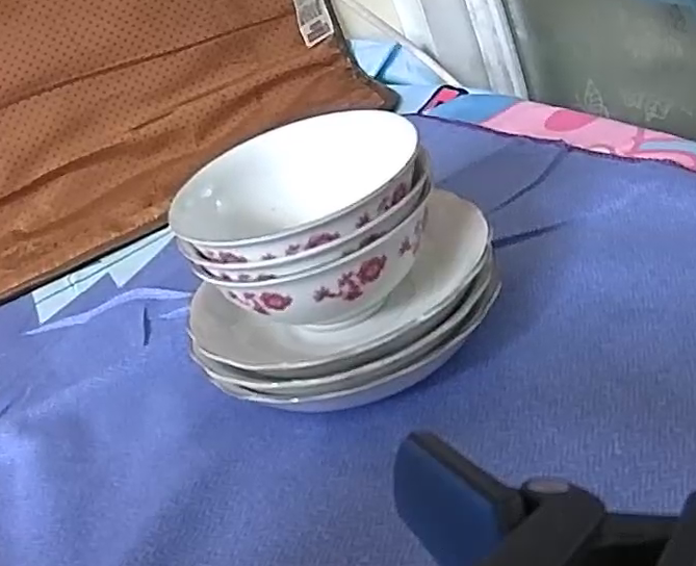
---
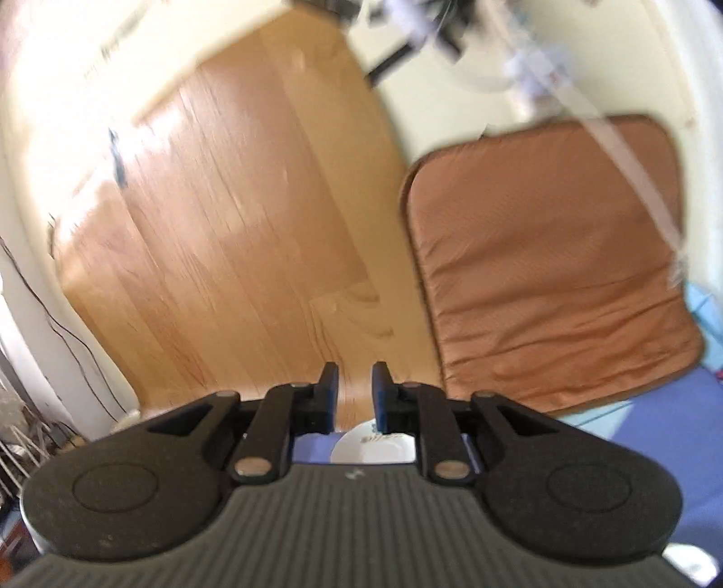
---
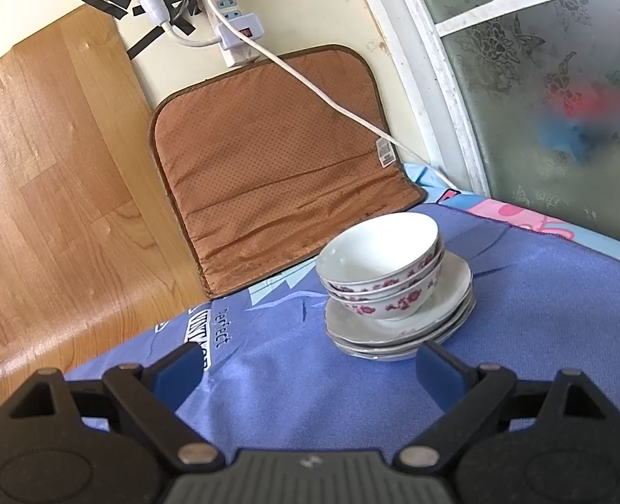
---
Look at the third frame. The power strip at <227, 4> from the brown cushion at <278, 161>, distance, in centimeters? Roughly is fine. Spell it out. twenty-seven centimetres
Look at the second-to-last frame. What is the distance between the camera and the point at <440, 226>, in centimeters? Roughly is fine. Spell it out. thirty-four centimetres
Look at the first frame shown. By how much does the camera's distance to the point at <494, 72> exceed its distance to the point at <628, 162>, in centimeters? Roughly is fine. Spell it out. thirty-two centimetres
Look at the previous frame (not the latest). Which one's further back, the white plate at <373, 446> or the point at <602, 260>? the white plate at <373, 446>
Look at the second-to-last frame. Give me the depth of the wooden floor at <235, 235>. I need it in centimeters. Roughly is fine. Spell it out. forty-two centimetres
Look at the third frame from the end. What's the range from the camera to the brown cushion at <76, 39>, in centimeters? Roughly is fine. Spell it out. fifty-three centimetres
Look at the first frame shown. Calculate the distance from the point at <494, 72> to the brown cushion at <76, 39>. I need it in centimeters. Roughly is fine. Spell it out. thirty-six centimetres
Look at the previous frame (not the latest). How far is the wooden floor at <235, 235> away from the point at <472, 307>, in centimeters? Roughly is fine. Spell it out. thirty-one centimetres
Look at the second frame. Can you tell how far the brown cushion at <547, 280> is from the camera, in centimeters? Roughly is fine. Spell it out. thirty-four centimetres
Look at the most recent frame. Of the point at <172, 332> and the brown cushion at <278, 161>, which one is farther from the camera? the brown cushion at <278, 161>
